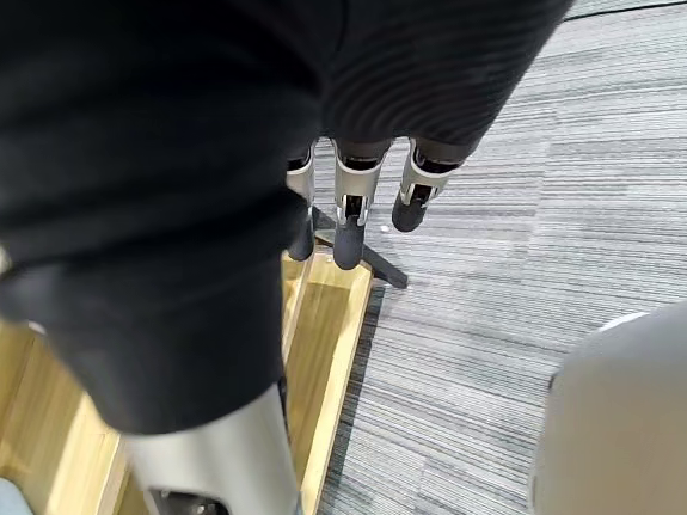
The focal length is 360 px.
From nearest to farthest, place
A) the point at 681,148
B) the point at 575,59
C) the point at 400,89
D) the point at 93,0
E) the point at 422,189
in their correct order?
the point at 93,0 < the point at 400,89 < the point at 422,189 < the point at 681,148 < the point at 575,59

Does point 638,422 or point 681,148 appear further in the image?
point 681,148

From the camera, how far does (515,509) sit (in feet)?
1.601

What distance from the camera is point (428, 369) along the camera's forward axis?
0.601 metres

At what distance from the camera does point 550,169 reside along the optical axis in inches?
23.28

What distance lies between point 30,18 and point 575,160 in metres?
0.677

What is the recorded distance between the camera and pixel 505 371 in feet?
1.784

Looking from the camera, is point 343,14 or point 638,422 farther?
point 638,422

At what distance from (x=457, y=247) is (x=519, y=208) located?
0.366 feet

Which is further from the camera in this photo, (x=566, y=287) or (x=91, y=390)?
(x=566, y=287)

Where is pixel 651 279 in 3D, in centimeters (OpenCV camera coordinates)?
(40.4, 2.9, 49.0)

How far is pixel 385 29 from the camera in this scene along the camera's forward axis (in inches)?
2.12

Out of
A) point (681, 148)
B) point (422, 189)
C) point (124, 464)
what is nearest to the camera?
point (422, 189)

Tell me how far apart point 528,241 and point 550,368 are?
7.52 inches

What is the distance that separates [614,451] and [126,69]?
213 millimetres

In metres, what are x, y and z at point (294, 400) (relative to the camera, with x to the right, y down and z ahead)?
(-0.083, 0.245, 0.597)

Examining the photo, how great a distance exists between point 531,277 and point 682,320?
0.426 m

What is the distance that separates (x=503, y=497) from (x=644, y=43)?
2.300ft

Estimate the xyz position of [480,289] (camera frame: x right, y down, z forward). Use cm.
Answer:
(22.2, 5.4, 59.3)

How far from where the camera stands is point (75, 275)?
0.140 ft

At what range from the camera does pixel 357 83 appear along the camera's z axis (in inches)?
2.55

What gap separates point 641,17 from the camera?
0.583 meters

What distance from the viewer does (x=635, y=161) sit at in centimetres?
53.6
